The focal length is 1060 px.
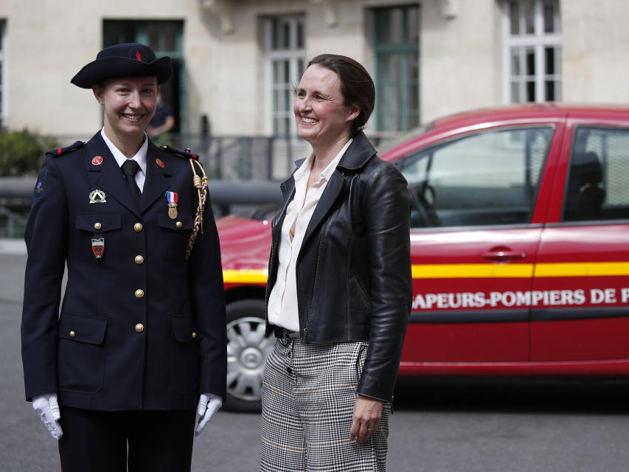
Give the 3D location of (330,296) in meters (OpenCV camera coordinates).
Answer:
(0.05, 0.18, 3.20)

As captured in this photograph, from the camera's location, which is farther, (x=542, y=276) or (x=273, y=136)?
(x=273, y=136)

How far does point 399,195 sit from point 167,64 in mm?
841

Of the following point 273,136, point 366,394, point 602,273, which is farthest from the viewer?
point 273,136

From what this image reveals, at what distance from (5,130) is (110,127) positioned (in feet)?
64.1

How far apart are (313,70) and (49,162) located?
0.86 meters

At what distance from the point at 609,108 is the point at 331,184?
3.73 m

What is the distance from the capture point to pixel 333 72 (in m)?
3.28

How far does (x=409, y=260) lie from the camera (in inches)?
127

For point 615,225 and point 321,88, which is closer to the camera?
point 321,88

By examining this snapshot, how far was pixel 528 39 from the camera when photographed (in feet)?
62.6

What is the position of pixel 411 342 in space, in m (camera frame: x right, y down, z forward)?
(0.56, 0.62, 6.13)

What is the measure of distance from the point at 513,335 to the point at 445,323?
1.30ft

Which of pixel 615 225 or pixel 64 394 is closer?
pixel 64 394

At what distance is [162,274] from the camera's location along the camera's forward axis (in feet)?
10.5

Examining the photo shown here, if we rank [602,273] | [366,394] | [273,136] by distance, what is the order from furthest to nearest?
[273,136] > [602,273] > [366,394]

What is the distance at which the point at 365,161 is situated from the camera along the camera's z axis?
3241 mm

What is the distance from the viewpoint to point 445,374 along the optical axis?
6168mm

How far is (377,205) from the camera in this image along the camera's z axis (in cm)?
317

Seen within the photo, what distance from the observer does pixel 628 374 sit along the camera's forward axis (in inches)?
242

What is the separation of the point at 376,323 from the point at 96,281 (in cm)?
84

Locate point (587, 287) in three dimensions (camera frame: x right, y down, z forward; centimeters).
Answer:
(156, 29, 600)

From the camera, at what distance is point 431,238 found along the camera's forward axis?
6165 millimetres
